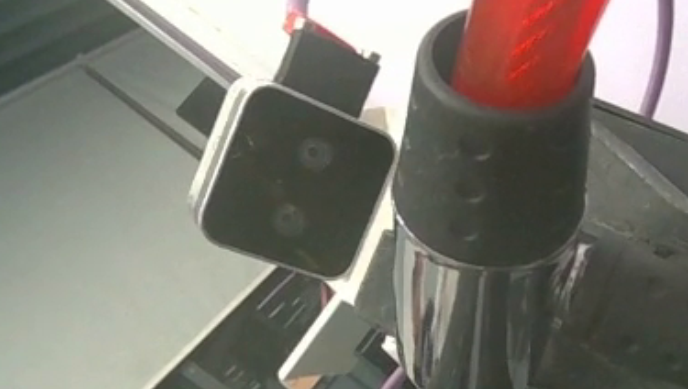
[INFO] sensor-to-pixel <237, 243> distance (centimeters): 20
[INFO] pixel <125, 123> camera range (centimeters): 356
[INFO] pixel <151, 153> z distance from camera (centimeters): 352
